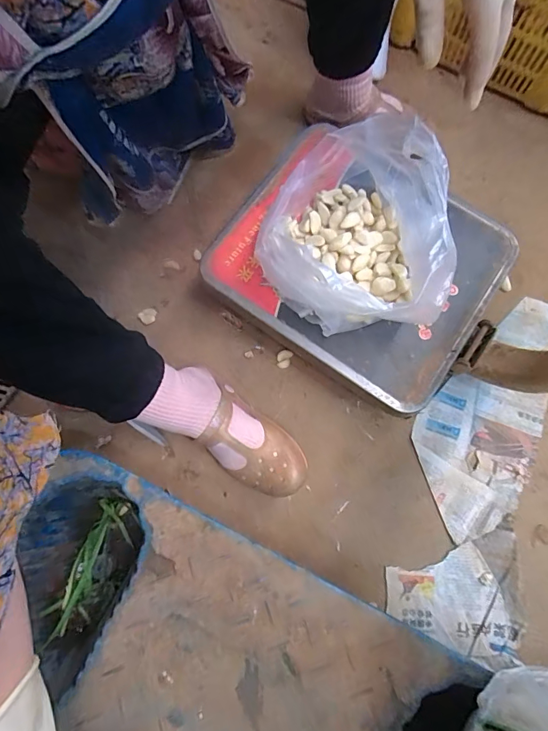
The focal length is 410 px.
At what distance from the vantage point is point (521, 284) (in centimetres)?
61.3

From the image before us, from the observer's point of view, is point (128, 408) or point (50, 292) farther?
point (128, 408)

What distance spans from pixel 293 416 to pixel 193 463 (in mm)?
152

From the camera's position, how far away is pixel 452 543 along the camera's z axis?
527mm

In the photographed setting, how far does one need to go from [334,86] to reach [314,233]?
25.7 cm

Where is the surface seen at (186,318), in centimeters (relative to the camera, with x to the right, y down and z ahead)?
(-13.1, -7.0, 60.9)

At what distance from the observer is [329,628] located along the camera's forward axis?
39.0 cm

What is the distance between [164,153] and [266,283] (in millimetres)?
325

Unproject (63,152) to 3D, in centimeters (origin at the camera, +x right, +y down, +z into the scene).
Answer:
(-31.4, -31.7, 60.9)

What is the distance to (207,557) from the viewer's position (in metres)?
0.405

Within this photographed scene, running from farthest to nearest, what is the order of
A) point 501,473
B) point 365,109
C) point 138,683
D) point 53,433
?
point 365,109 → point 501,473 → point 138,683 → point 53,433

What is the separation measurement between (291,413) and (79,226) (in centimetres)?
44.4

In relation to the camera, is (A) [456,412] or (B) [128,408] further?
(A) [456,412]

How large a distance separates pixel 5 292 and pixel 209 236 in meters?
0.389

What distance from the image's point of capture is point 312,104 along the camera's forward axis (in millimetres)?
633

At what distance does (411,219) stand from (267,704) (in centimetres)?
50.7

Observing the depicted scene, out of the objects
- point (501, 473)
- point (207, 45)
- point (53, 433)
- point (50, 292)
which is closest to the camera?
point (53, 433)

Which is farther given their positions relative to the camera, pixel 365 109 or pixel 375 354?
pixel 365 109

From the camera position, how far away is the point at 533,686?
0.337 meters

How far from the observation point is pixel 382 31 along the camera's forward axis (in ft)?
1.672

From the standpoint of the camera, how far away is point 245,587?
400 millimetres

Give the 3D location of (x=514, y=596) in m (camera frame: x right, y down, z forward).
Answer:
(0.297, 0.286, 0.504)

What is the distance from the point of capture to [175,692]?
1.231 ft
